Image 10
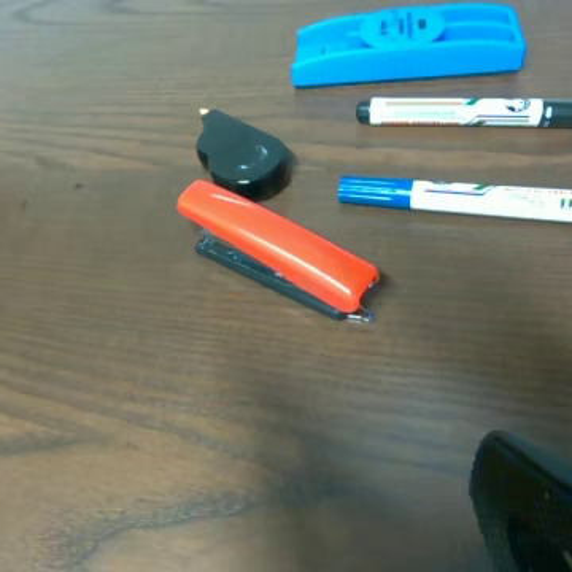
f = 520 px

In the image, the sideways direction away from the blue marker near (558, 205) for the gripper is left.
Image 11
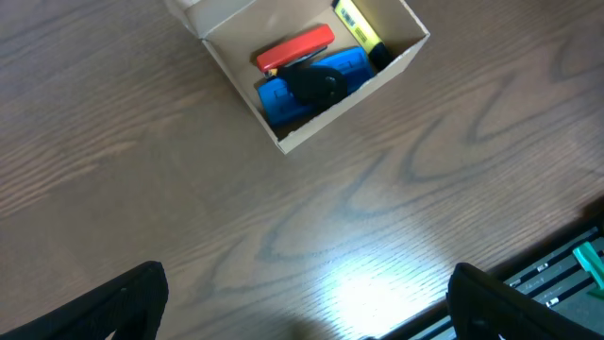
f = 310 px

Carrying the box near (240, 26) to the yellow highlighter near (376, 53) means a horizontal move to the right in the frame.
